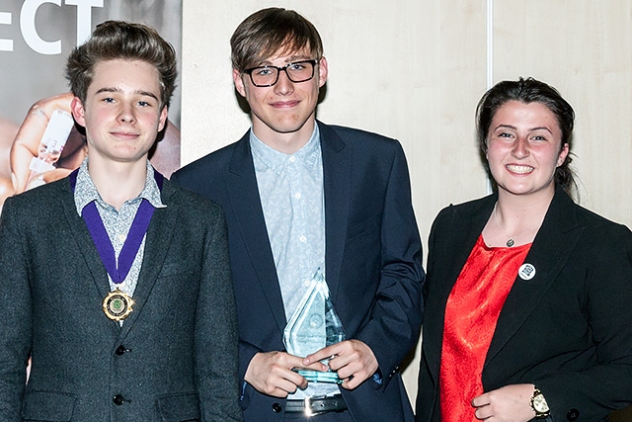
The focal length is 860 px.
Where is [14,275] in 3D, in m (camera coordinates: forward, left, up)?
(2.35, 0.83, -0.18)

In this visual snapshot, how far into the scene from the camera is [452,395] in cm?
267

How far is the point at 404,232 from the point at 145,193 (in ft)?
2.75

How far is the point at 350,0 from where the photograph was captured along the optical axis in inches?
137

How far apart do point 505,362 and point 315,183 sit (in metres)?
0.83

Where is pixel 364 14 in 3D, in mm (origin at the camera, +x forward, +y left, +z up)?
(3494, -200, 803)

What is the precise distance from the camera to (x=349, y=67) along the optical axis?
3482 mm

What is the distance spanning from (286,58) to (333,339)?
90 cm

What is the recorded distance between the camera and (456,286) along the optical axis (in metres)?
2.75

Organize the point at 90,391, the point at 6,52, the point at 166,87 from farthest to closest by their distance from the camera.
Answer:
the point at 6,52 → the point at 166,87 → the point at 90,391

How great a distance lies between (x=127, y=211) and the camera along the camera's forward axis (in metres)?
2.51

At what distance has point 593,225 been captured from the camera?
8.59ft

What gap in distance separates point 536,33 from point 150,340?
7.03ft

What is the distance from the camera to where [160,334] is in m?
2.40

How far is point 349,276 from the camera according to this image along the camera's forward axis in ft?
8.87

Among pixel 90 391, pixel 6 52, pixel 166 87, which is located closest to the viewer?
pixel 90 391

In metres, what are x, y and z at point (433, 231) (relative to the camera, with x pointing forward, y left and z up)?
(3.03, -0.41, -0.07)

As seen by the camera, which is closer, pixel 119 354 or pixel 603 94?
pixel 119 354

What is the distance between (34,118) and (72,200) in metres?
0.91

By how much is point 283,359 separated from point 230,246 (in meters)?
0.43

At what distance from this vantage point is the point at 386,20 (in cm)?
351

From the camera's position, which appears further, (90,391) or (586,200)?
(586,200)

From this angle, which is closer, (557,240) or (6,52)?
(557,240)
